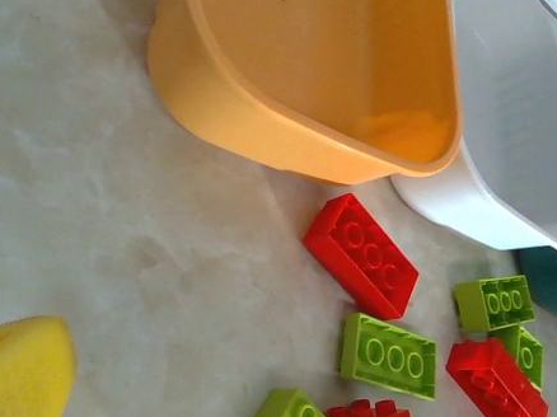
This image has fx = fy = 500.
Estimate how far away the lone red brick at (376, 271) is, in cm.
26.8
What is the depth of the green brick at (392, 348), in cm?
25.4
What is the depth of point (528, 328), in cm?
38.5
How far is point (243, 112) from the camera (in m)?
0.191
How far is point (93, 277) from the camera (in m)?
0.187
